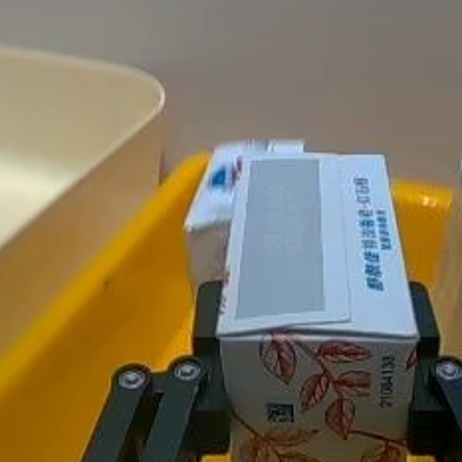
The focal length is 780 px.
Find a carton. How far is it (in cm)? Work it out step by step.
Location: (316, 322)
Opposite edges: (221, 314), (413, 314)
Size in pixels = 413 - 221 = 192 px
Physical size: about 3.5 cm
Depth = focal length * physical size / size in pixels = 780 * 3.5 / 192 = 14.2 cm
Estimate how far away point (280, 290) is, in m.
0.148
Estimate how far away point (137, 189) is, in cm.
37.4
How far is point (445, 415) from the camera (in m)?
0.145
